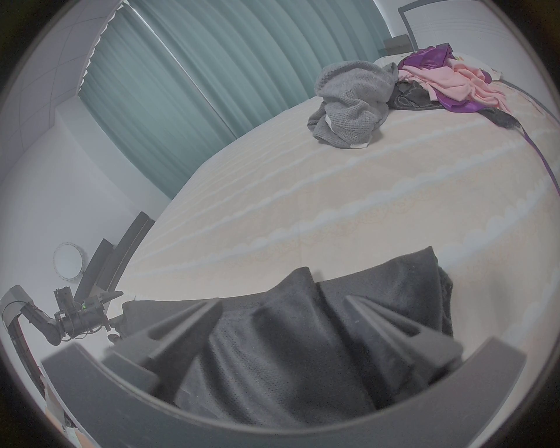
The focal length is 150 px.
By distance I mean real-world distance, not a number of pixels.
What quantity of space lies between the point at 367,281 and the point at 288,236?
89 mm

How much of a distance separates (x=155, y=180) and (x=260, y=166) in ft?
8.256

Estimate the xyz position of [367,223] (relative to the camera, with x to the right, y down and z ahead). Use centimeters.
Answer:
(7.5, -0.1, 11.9)

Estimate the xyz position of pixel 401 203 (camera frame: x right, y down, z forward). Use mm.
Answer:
(107, -19, 111)

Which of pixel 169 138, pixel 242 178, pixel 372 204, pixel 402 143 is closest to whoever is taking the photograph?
pixel 372 204

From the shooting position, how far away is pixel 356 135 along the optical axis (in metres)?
0.177

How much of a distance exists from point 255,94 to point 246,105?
0.128 m

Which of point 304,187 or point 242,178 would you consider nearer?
point 304,187

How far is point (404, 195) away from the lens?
113 mm

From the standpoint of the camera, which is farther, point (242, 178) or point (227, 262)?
point (242, 178)

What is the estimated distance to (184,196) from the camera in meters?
0.683

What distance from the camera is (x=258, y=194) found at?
9.88 inches

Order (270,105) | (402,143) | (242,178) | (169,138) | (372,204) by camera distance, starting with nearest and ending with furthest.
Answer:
1. (372,204)
2. (402,143)
3. (242,178)
4. (270,105)
5. (169,138)

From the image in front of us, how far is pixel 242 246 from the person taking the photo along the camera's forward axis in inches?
7.36

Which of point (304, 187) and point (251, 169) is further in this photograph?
point (251, 169)

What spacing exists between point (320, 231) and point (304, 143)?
24.1cm

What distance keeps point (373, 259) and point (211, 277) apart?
0.182 metres

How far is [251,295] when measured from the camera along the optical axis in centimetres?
13.0

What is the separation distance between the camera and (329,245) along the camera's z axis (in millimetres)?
126

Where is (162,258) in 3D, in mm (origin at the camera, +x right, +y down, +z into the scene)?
(-305, 89, 327)

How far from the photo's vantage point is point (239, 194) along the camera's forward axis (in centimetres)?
29.5

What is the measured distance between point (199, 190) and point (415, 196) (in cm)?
63.8

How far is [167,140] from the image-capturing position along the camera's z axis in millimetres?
1400
